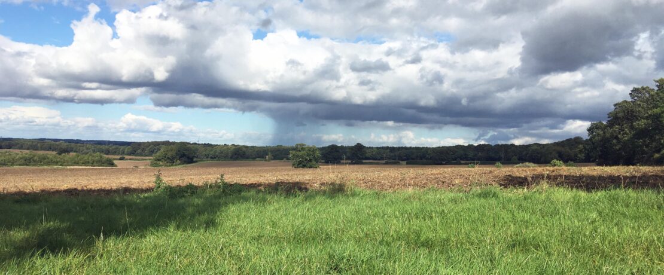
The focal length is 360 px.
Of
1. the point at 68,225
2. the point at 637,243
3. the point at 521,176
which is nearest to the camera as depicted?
the point at 637,243

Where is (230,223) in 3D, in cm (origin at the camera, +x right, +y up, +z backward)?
(-198, -169, -703)

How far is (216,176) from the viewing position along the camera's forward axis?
40.5 meters

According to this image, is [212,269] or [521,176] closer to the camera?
[212,269]

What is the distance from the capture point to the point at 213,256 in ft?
15.8

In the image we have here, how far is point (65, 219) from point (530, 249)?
355 inches

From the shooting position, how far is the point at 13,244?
17.9 feet

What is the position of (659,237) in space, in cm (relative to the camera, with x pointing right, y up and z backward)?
(493, -150, -541)

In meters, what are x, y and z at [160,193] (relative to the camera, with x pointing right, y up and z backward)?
(-6.37, -2.10, -13.33)

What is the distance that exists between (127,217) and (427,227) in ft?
19.6

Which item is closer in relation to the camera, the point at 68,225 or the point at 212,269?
the point at 212,269

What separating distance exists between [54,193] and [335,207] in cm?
2014

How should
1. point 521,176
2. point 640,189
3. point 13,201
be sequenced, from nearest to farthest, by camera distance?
1. point 640,189
2. point 13,201
3. point 521,176

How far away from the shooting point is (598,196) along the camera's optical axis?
9320mm

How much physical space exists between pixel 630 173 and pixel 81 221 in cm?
3132

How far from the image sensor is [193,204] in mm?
10047

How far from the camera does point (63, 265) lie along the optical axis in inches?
180

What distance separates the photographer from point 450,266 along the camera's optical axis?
164 inches

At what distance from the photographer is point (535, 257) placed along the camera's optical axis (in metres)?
4.75

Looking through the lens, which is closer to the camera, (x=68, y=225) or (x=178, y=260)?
(x=178, y=260)

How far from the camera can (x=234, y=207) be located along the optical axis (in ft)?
29.3

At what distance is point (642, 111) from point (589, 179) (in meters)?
44.7

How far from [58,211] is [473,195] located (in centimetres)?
1153
